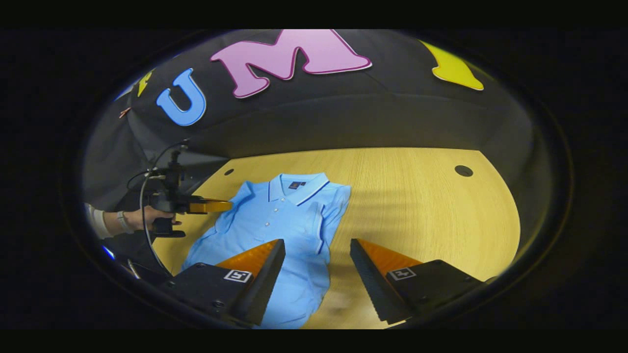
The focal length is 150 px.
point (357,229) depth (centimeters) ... 27
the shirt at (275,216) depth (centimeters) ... 34
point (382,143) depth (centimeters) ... 45
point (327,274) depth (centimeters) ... 21
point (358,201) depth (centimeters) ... 32
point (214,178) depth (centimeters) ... 63
